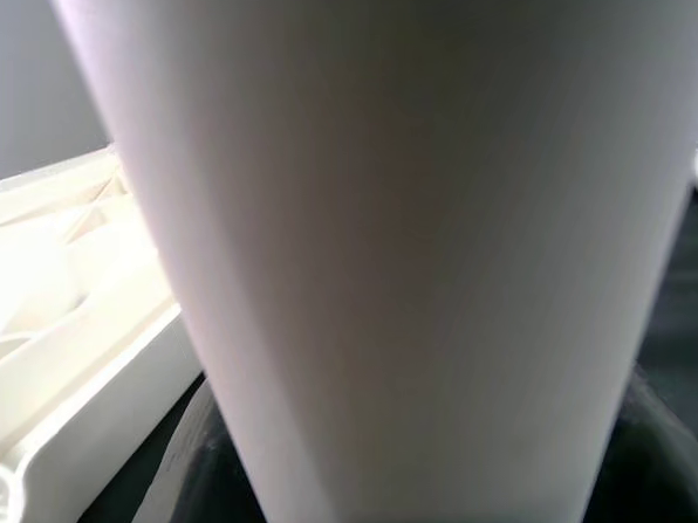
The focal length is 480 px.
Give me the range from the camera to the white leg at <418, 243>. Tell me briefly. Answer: 1.7 in from the camera.
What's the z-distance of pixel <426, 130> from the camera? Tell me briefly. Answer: Looks like 1.6 in.
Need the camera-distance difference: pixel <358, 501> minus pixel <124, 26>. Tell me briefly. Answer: I'd say 0.8 in.
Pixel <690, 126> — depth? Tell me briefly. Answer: It's roughly 1.8 in from the lens.
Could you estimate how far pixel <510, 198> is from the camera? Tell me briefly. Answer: 1.7 in.
